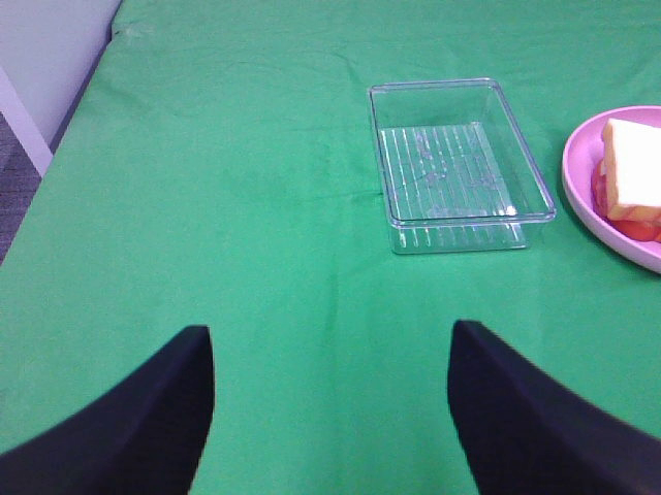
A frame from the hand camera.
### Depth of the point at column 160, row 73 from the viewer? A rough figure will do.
63 centimeters

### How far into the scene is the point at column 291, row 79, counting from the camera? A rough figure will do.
62 centimeters

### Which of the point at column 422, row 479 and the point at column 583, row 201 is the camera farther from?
the point at column 583, row 201

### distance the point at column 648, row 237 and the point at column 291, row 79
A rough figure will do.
41 centimeters

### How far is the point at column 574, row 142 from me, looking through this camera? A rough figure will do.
50 centimeters

